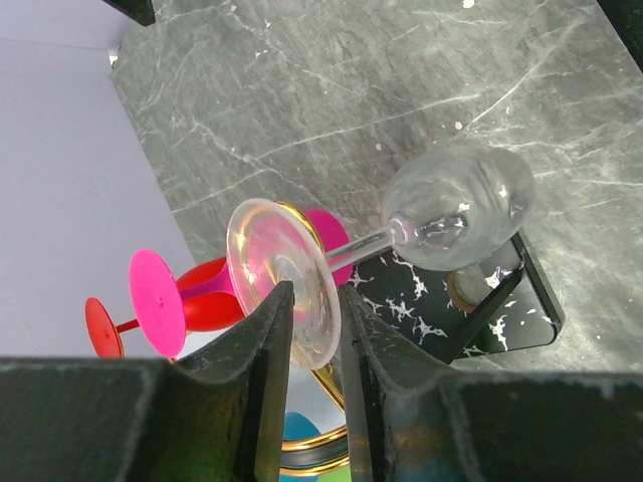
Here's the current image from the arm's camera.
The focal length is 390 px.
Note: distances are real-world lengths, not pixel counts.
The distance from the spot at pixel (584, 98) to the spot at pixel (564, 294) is 6.7 inches.
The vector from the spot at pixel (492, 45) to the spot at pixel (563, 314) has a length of 10.0 inches.
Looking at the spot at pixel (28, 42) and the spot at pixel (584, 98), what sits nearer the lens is the spot at pixel (584, 98).
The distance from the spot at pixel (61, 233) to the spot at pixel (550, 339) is 27.9 inches.
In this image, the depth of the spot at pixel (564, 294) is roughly 14.2 inches.
